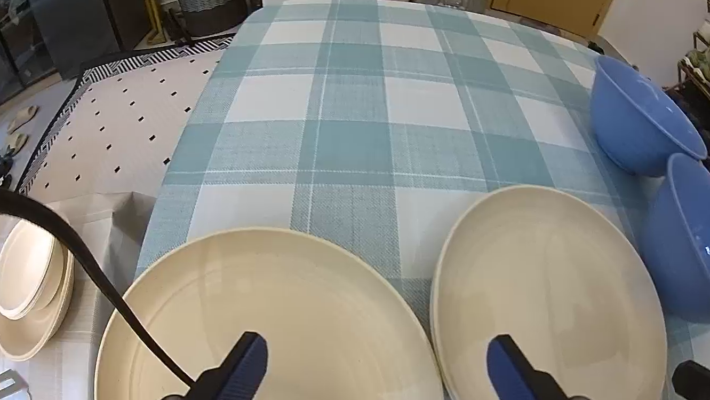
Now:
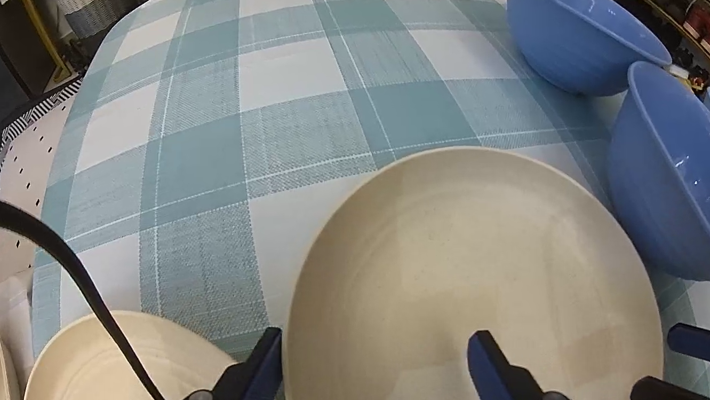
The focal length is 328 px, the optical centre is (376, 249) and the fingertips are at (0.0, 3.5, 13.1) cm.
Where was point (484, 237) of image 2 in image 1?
[555, 253]
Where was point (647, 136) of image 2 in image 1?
[674, 211]
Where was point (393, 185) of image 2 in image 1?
[501, 203]
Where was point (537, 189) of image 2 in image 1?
[595, 232]
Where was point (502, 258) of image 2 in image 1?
[564, 270]
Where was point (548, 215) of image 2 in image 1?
[599, 252]
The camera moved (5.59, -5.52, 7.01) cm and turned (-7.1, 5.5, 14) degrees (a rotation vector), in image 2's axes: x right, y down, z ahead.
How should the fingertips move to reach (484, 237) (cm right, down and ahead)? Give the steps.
Match in image 1: (555, 253)
Lens distortion: too large to triangulate
Depth ~ 18.7 cm
Right of the camera ~ 6.4 cm
Down from the camera ~ -0.7 cm
Offset = (right, down, depth) - fingertips = (6.4, -0.7, 18.7) - (0.0, 3.5, 13.1) = (6.4, -4.2, 5.6) cm
Would closing now pinch that exact spot? no
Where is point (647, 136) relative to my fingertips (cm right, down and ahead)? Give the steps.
Match in image 1: (674, 211)
Lens distortion: too large to triangulate
Depth ~ 13.8 cm
Right of the camera ~ 16.3 cm
Down from the camera ~ -6.8 cm
Offset = (right, down, depth) - fingertips = (16.3, -6.8, 13.8) - (0.0, 3.5, 13.1) = (16.3, -10.3, 0.7) cm
Would closing now pinch that exact spot? no
